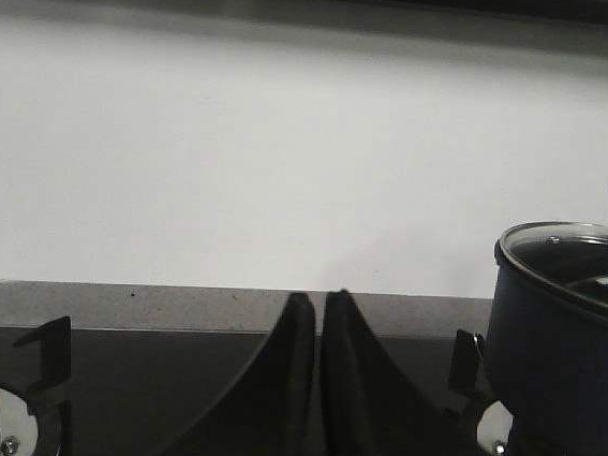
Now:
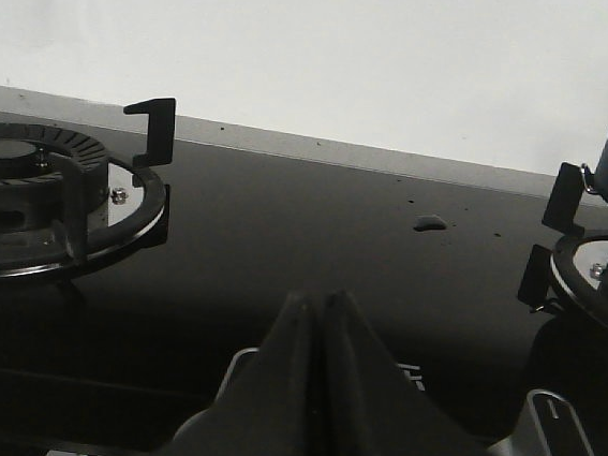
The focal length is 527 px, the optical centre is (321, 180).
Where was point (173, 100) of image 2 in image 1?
[67, 318]
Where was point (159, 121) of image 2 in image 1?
[53, 344]
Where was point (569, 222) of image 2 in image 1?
[472, 388]
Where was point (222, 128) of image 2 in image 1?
[132, 294]
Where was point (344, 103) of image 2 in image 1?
[256, 252]
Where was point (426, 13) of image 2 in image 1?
[324, 163]
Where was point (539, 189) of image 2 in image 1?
[450, 322]
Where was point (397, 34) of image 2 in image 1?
[300, 185]
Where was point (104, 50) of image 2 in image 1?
[0, 229]
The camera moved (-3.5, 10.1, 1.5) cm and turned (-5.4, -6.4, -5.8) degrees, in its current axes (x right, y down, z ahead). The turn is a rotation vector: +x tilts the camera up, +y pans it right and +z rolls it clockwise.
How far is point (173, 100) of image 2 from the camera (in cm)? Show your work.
Same point in image 1: (67, 318)
Lens distortion: small
Without the rotation = (67, 318) rotated by (5.4, 6.4, 5.8) degrees = (130, 239)
Shift in y = 239 - 100 = 139 px
Pixels from centre = 239 - 180 = 59 px
Depth = (focal length * move down - pixels from centre * move ahead) / shift = (527 * 10.1 - 59 * 1.5) / 139 = (5322.7 - 88.5) / 139 = 5234.2 / 139 = 37.7 cm
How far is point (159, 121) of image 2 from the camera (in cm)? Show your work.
Same point in image 1: (53, 344)
Lens distortion: small
Without the rotation = (53, 344) rotated by (5.4, 6.4, 5.8) degrees = (117, 262)
Shift in y = 262 - 121 = 141 px
Pixels from centre = 262 - 180 = 82 px
Depth = (focal length * move down - pixels from centre * move ahead) / shift = (527 * 10.1 - 82 * 1.5) / 141 = (5322.7 - 123) / 141 = 5199.7 / 141 = 36.9 cm
